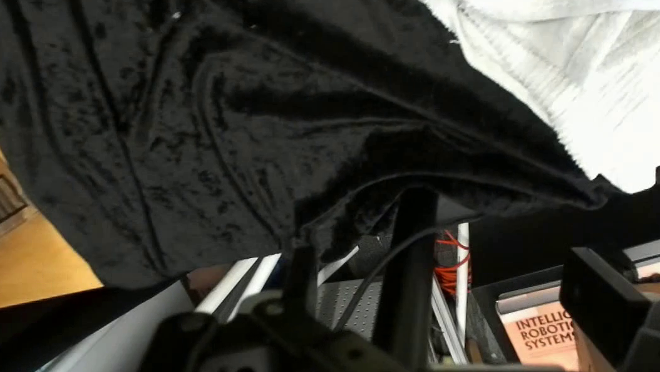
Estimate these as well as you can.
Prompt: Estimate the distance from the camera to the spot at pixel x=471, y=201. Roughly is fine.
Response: 33 cm

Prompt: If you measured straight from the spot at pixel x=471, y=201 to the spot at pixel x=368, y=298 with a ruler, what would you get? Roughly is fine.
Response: 99 cm

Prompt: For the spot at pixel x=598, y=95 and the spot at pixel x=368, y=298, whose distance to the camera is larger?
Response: The spot at pixel x=368, y=298

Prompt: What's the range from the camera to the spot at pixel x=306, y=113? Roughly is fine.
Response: 36 cm

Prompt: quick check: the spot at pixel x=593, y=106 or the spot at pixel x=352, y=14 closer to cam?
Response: The spot at pixel x=593, y=106

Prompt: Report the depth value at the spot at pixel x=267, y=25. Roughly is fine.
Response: 33 cm

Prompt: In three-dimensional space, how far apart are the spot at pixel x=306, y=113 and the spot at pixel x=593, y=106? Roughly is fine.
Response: 20 cm

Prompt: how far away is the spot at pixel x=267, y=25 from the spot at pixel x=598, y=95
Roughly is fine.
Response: 22 cm

